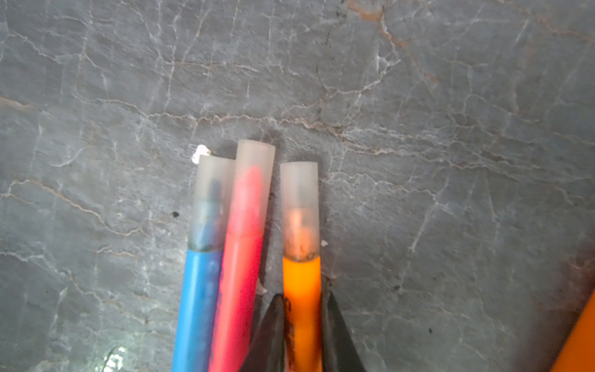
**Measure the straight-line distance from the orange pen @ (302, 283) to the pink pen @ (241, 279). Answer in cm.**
2.4 cm

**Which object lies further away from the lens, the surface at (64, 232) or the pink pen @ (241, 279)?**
The surface at (64, 232)

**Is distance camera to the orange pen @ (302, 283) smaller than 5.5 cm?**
No

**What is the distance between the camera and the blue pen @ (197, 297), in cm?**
9.1 cm

